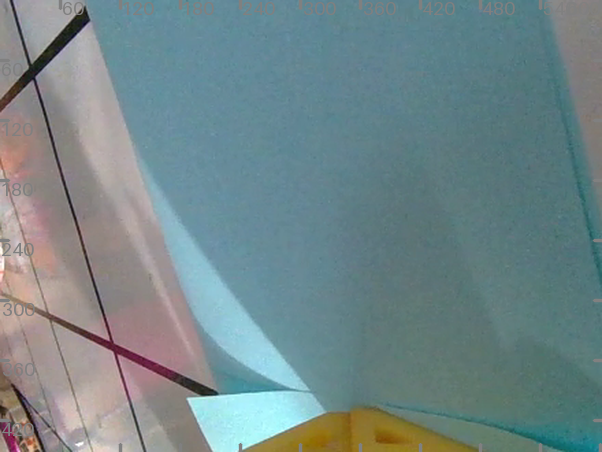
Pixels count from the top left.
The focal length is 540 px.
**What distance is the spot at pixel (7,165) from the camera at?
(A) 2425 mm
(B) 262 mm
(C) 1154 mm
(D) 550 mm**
(B)

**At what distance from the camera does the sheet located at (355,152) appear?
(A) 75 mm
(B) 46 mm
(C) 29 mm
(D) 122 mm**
(A)

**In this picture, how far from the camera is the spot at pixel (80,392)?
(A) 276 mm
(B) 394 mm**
(A)

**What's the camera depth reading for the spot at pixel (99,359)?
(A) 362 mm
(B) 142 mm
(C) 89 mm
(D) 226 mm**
(D)

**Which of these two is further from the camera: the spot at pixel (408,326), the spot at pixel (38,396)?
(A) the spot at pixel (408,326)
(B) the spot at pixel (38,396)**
(B)

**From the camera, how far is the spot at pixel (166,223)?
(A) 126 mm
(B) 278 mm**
(A)

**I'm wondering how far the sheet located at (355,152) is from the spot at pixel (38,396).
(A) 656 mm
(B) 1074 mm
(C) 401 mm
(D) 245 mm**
(C)

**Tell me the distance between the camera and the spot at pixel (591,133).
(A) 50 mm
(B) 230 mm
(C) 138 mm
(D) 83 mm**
(A)

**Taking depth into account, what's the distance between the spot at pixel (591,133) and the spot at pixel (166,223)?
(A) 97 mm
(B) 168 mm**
(A)

